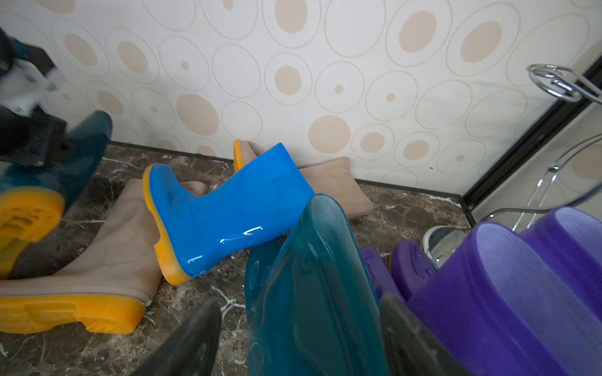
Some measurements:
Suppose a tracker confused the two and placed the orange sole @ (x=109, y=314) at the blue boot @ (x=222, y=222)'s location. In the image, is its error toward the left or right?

right

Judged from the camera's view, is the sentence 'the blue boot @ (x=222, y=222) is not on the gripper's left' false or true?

false

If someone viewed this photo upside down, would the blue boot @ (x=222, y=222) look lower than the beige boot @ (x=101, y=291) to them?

yes

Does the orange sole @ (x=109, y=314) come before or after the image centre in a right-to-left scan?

after

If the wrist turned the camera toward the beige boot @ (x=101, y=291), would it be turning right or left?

left

